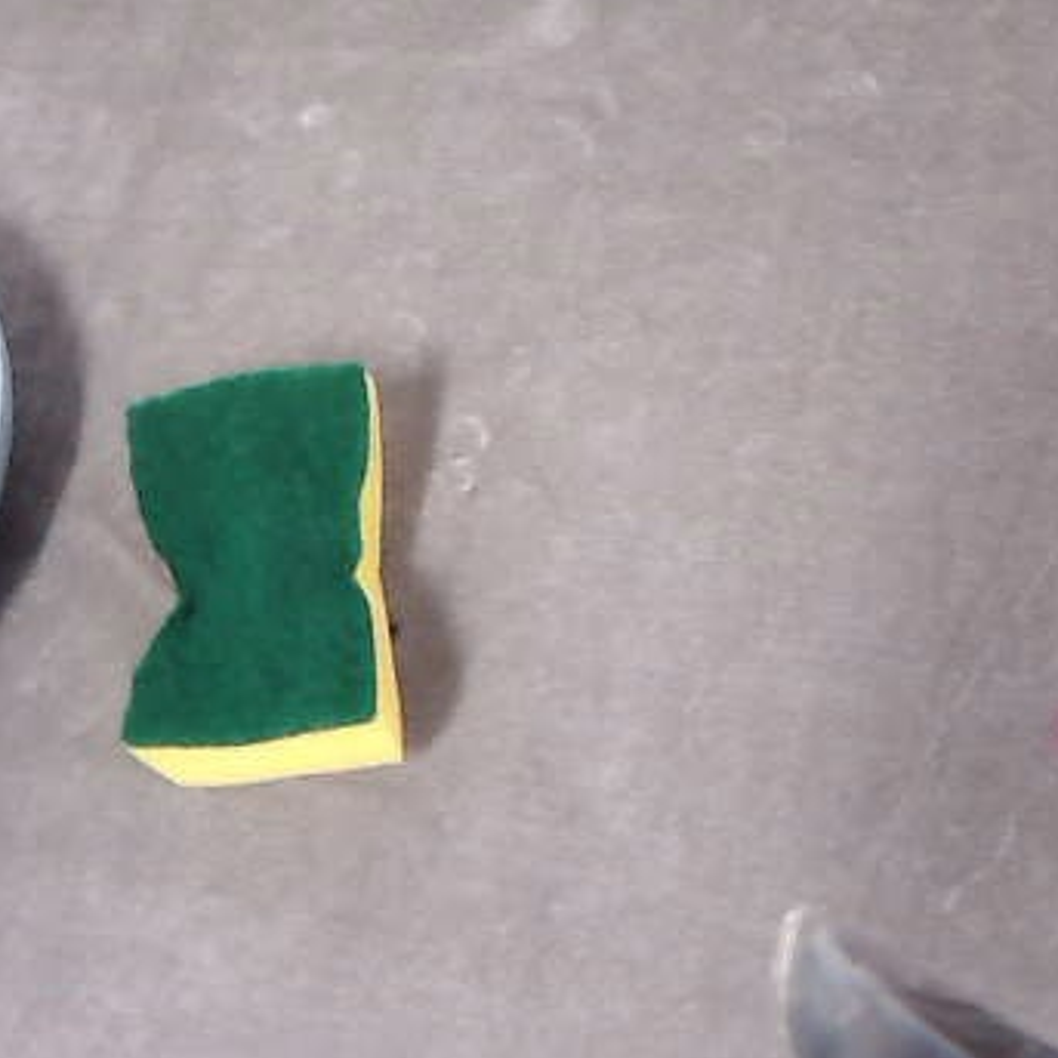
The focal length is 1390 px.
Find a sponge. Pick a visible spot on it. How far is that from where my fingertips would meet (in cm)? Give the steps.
Where the fingertips would meet: at (356, 952), depth ~ 13.4 cm
Sponge: at (266, 670), depth ~ 33.4 cm
Forward = object depth - fingertip depth = 33.4 - 13.4 = 20.0 cm
Right of the fingertips ~ -2.2 cm
Down from the fingertips ~ -2.9 cm
Total distance = sqrt(forward**2 + right**2 + down**2) = sqrt(20.0**2 + (-2.2)**2 + (-2.9)**2) = 20.3 cm
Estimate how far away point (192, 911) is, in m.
0.359
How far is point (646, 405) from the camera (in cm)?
35.8
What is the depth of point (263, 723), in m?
0.329
